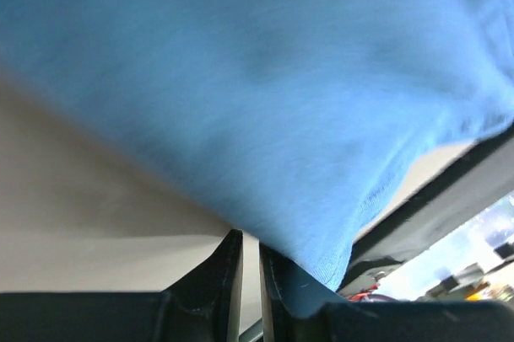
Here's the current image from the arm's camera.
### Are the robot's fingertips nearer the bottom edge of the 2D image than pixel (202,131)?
yes

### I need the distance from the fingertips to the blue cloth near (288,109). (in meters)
around 0.07 m

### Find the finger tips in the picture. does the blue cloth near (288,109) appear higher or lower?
higher

